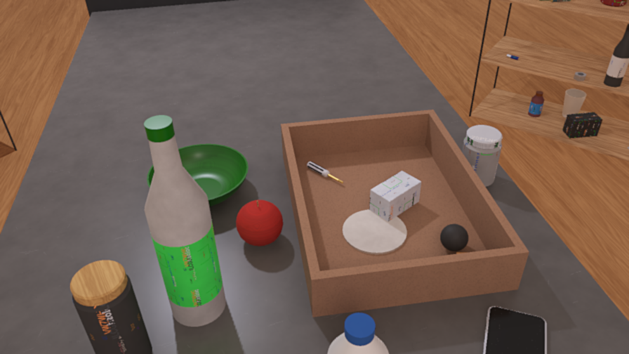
Query: Find the depth of the jar seen at [483, 151]. Round it. Say it as you would aloud.
Result: Ninety-two centimetres.
Query: Guess how far pixel [566, 143] is from the lens. Round it. Say it as you would aloud.
Result: Two hundred twenty centimetres.
Query: Is pixel [242, 315] nearer than 32 centimetres to the camera or not? Write 1 for yes and 0 for no.
Result: 0
Query: Between the screwdriver seen at [321, 171] and the ball seen at [454, 237], which is nearer the lens?
Result: The ball.
Query: What distance is the bottle seen at [182, 232] from the camera at? Round it. Say it as you would aloud.
Result: Sixty-three centimetres.
